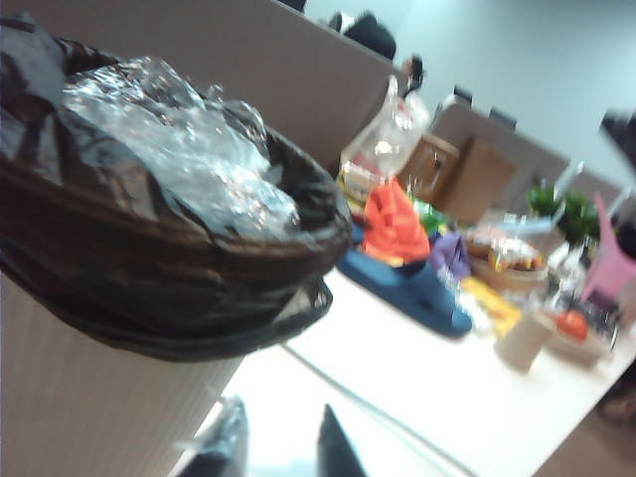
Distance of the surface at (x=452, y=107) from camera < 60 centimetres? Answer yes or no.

No

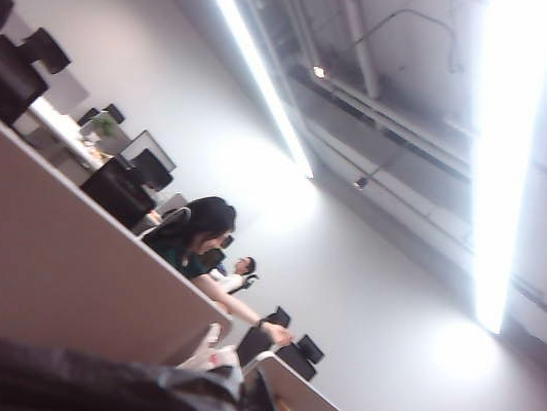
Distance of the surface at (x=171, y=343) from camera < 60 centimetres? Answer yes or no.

No

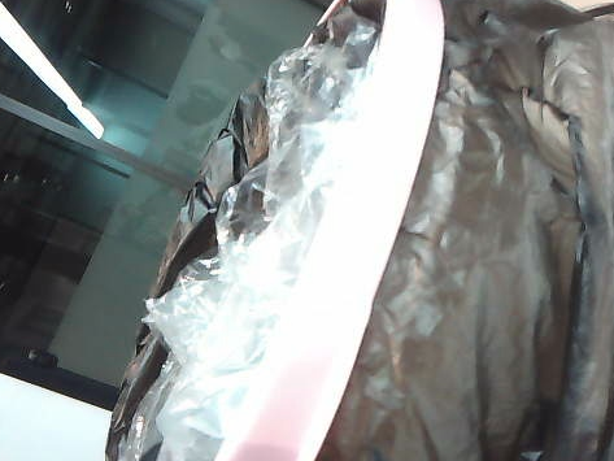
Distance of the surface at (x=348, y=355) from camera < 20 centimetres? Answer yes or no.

Yes

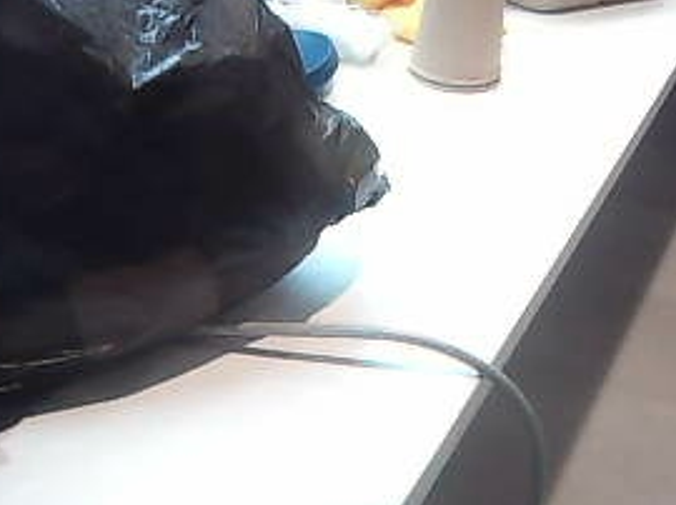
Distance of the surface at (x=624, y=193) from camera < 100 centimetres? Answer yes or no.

No

